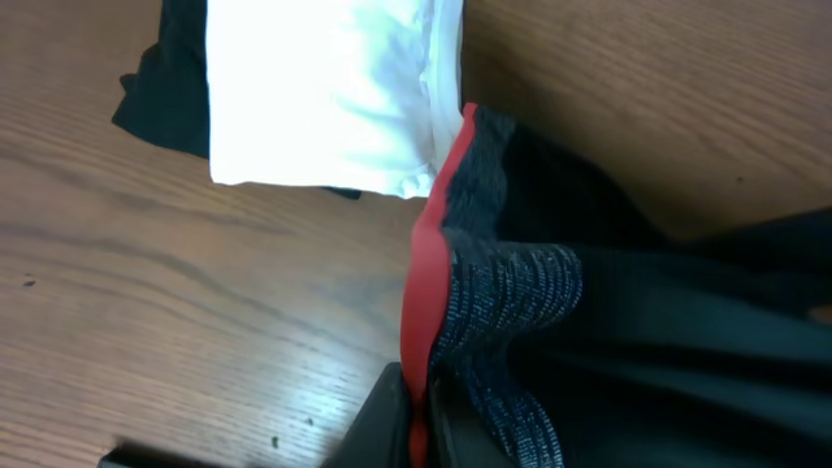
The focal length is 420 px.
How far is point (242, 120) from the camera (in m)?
0.273
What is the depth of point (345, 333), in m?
0.356
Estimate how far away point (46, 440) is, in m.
0.335
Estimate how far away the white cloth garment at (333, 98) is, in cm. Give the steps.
True span ≈ 18.2 cm
Edge pixels: (209, 98), (459, 98)
Apparent span = 459 - 209 = 250 px
Distance from the camera = focal length · true span / apparent span = 420 · 18.2 / 250 = 30.6 cm
